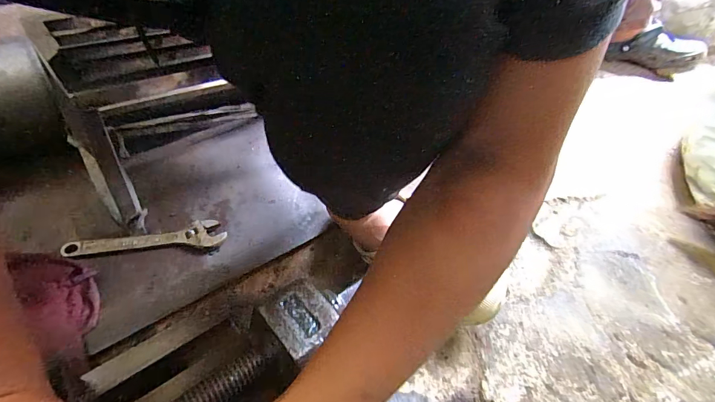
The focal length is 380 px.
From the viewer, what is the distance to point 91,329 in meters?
0.411

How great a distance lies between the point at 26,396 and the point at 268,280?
28.2 cm

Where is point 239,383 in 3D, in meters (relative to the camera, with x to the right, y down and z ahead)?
(-0.099, 0.153, 0.316)

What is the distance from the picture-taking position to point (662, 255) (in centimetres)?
59.4

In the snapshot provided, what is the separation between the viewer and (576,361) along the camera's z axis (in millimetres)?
456

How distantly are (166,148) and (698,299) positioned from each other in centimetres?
86.7

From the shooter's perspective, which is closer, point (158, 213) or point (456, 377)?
point (456, 377)

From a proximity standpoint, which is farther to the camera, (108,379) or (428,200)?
(108,379)

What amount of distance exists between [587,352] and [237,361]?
1.358ft

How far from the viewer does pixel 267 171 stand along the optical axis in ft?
2.090

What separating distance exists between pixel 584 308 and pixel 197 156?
2.104ft

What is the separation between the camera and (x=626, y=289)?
1.782 ft

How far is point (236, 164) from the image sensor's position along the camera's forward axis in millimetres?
643

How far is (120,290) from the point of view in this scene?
1.473 ft

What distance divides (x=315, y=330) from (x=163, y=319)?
0.733ft

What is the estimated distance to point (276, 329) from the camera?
32.2 cm

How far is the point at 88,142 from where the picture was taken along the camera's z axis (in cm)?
55.1

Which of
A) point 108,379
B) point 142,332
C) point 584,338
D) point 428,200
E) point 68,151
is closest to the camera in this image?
point 428,200

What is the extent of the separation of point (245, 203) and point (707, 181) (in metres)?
0.813

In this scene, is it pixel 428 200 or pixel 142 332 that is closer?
pixel 428 200

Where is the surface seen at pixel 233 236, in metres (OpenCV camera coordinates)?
(-0.173, 0.049, 0.523)

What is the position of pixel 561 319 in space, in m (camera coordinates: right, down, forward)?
(0.269, 0.157, 0.496)

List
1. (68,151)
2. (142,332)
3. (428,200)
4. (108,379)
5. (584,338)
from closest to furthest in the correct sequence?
1. (428,200)
2. (108,379)
3. (142,332)
4. (584,338)
5. (68,151)
